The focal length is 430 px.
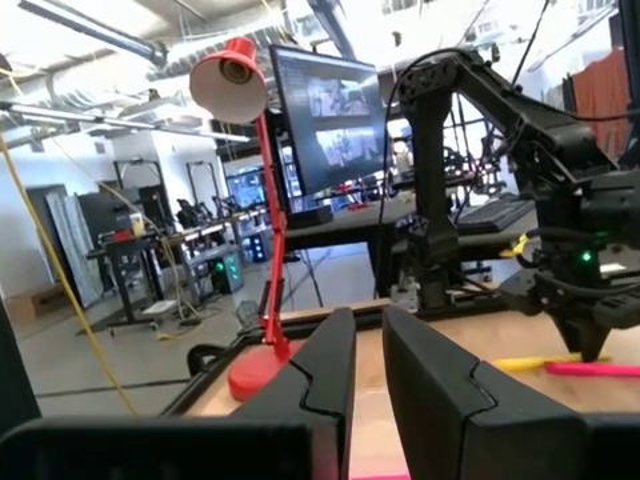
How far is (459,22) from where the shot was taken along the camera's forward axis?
465.9 cm

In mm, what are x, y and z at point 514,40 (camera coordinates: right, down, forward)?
(2144, -2201, 4735)

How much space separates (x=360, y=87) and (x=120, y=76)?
12.347ft

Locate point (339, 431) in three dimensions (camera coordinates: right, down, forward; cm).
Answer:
(0.3, 2.8, 6.2)

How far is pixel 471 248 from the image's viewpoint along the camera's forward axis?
1.037 metres

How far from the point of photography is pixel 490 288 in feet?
2.547

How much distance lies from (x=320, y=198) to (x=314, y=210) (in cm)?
5.5

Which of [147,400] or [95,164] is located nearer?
[147,400]

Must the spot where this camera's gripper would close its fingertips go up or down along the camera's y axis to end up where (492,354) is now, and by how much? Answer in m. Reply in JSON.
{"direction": "down", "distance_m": 0.136}

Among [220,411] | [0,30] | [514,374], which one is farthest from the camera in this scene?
[0,30]

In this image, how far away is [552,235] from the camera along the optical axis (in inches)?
18.63

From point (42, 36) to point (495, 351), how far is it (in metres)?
4.794

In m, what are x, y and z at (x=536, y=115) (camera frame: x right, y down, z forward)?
(0.260, -0.149, 0.514)

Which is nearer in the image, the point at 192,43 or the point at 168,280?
the point at 192,43

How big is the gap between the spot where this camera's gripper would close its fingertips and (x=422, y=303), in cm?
69.1

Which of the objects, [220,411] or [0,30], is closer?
[220,411]

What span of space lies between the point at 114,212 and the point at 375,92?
3.928 meters

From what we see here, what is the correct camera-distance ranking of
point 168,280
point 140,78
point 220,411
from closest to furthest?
point 220,411, point 140,78, point 168,280

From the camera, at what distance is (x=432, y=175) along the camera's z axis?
2.259 feet

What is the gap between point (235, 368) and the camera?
0.664 metres

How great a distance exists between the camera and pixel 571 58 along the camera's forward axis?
4594mm

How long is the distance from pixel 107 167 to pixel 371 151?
15.814 ft

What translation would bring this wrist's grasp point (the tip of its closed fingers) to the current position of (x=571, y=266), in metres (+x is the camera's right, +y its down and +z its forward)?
(0.261, 0.008, 0.351)

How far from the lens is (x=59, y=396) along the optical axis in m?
3.164

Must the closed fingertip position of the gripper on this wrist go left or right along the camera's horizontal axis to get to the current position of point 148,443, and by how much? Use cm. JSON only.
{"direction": "left", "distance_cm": 2.5}

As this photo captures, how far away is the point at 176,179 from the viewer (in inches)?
219.58

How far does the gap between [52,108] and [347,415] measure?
5.556 m
